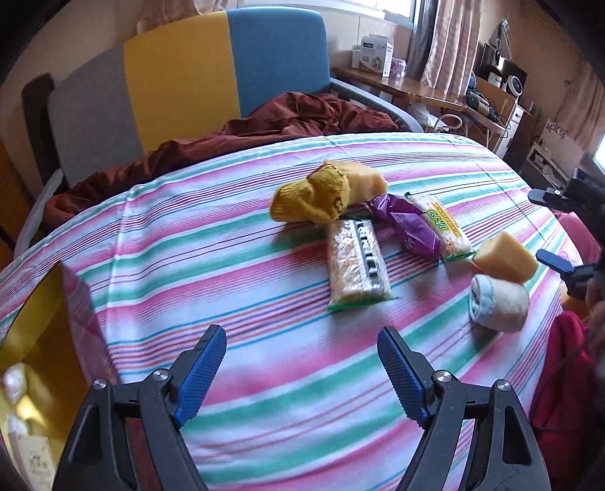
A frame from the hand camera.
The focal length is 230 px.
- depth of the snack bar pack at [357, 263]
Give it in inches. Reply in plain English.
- The snack bar pack at [357, 263] sits 7.5 inches from the camera.
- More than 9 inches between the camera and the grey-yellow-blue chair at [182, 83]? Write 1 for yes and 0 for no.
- 1
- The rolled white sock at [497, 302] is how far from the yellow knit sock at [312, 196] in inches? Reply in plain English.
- The distance from the yellow knit sock at [312, 196] to the rolled white sock at [497, 302] is 8.0 inches.
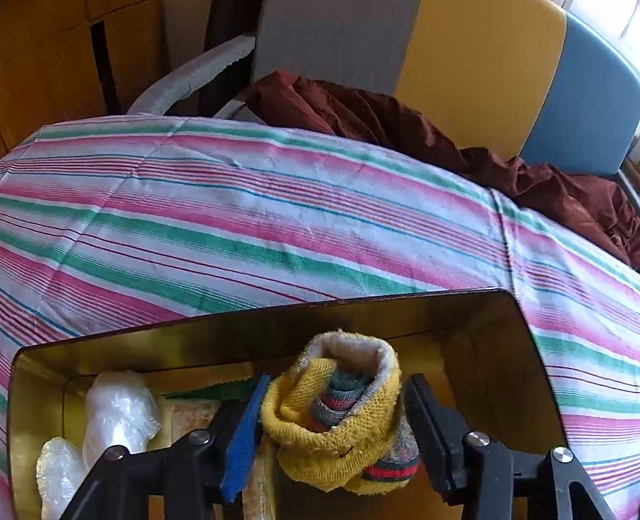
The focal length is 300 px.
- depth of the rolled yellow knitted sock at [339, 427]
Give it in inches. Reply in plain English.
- The rolled yellow knitted sock at [339, 427] sits 3.4 inches from the camera.
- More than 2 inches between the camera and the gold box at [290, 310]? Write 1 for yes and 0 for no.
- 1
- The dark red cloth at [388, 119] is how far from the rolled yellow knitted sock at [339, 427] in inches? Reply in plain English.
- The distance from the rolled yellow knitted sock at [339, 427] to the dark red cloth at [388, 119] is 14.2 inches.
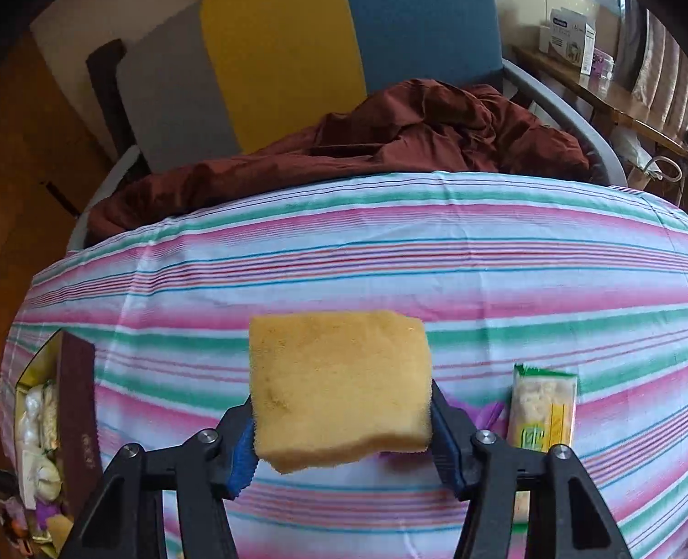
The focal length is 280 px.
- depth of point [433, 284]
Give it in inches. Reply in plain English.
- Point [433, 284] sits 7.7 inches from the camera.
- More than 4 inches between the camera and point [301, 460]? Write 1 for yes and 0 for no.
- 0
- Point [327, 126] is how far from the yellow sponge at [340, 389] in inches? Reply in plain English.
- The distance from the yellow sponge at [340, 389] to point [327, 126] is 16.2 inches.
